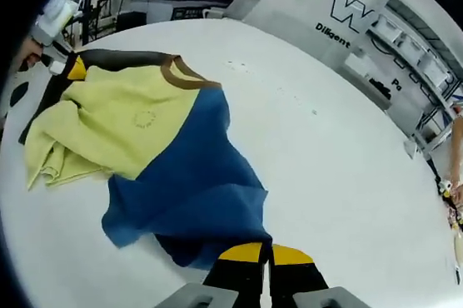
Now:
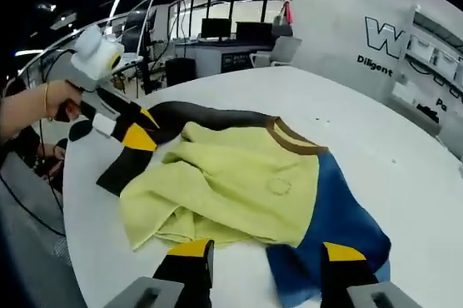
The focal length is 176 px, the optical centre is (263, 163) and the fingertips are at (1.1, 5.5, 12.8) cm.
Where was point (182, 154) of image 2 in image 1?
[70, 93]
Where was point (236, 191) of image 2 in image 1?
[103, 124]
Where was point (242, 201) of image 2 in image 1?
[104, 134]
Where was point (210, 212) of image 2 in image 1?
[72, 144]
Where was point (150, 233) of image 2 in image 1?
[37, 170]
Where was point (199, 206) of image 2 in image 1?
[64, 137]
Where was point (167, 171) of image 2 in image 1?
[54, 109]
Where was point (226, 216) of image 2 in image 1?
[84, 147]
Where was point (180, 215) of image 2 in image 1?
[55, 149]
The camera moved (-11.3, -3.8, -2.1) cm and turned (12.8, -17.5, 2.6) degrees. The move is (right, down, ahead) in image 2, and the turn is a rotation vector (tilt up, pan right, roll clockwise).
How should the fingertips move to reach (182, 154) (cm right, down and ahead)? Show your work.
Same point in image 1: (70, 93)
Lens distortion: too large to triangulate
Depth by eye: about 22.4 cm
Right of the camera: about -11.1 cm
Down from the camera: about -1.3 cm
From the fingertips = (right, down, depth) - fingertips = (-11.1, -1.3, 22.4) - (1.1, 5.5, 12.8) = (-12.2, -6.8, 9.6) cm
Is that point where the fingertips would close? no
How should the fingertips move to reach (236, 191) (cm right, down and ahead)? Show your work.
Same point in image 1: (103, 124)
Lens distortion: too large to triangulate
Depth by eye: about 23.0 cm
Right of the camera = (x - centre x) * depth / focal length = (236 - 263) * 23.0 / 176 = -3.5 cm
Down from the camera = (y - centre y) * depth / focal length = (191 - 163) * 23.0 / 176 = 3.7 cm
From the fingertips = (right, down, depth) - fingertips = (-3.5, 3.7, 23.0) - (1.1, 5.5, 12.8) = (-4.6, -1.8, 10.2) cm
Is that point where the fingertips would close? no
